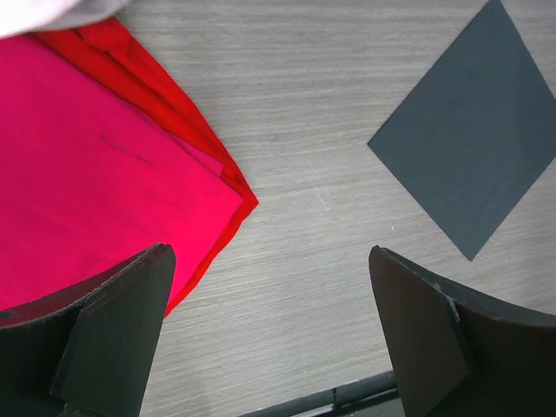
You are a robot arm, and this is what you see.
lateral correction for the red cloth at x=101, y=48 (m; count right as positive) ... -0.116
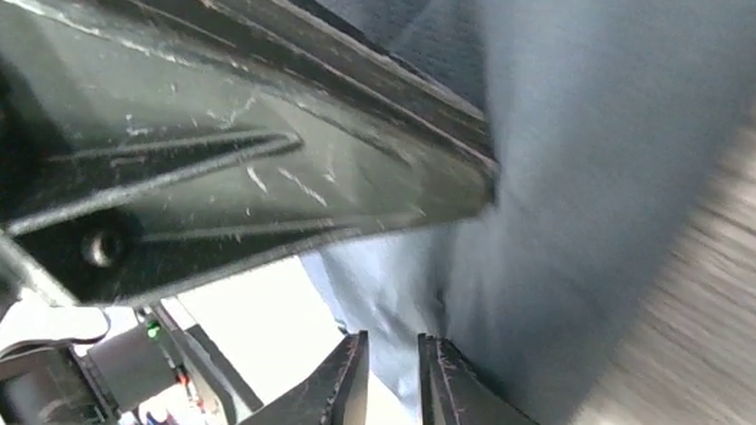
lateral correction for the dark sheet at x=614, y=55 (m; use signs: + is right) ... 0.033
